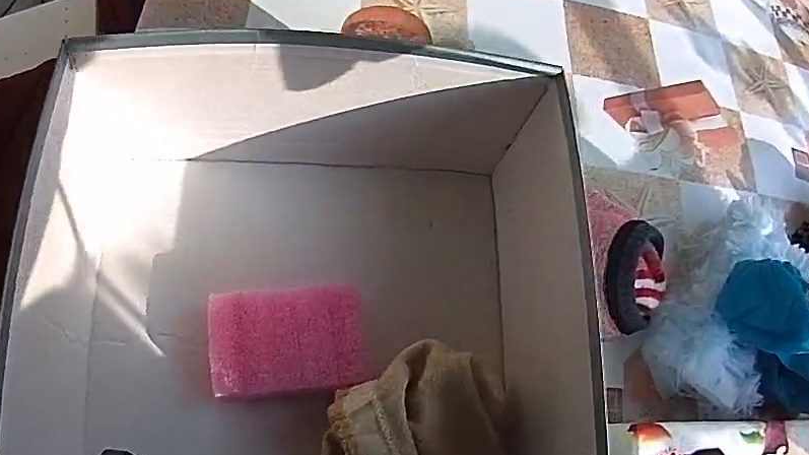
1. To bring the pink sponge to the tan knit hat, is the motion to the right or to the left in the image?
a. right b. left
a
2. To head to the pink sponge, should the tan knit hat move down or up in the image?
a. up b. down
a
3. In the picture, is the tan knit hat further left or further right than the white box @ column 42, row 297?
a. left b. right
b
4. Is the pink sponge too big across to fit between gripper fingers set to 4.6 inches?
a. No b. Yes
a
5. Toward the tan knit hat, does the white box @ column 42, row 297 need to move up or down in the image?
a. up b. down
b
